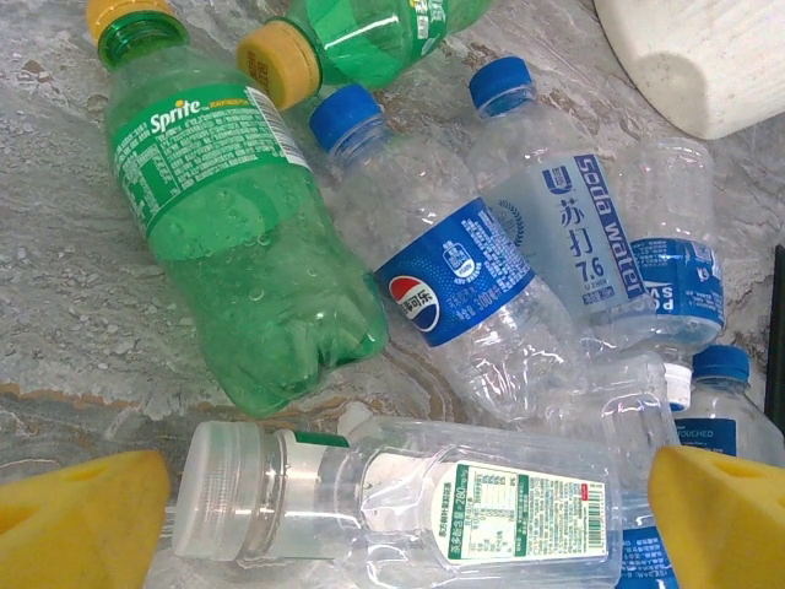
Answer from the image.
The photo shows the blue-labelled bottle located at (535, 166), relative to the green-printed label located at (209, 131), on the right.
With respect to the blue-labelled bottle located at (535, 166), the green bottle located at (214, 174) is positioned to the left in the frame.
versus the blue-labelled bottle located at (535, 166), the green bottle located at (214, 174) in camera depth: closer
the depth move for the blue-labelled bottle located at (535, 166) to reach the green-printed label located at (209, 131), relative to the camera, is closer
